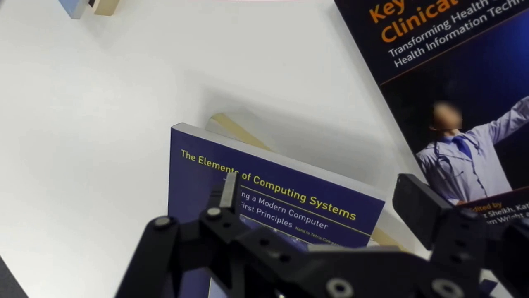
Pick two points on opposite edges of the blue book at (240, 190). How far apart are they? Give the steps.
Real size ≈ 20.0 cm
Edge pixels: (169, 168), (371, 233)
Apparent size = √((371 − 169)² + (233 − 168)²) = 212 px
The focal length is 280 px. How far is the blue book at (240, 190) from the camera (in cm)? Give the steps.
Depth = focal length × real size ÷ apparent size = 280 × 20.0 ÷ 212 = 26.4 cm
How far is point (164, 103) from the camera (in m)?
0.320
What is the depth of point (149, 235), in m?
0.101
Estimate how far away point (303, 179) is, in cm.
23.8
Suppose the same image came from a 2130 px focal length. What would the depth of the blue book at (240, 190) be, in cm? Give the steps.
Depth = focal length × real size ÷ apparent size = 2130 × 20.0 ÷ 212 = 200.9 cm
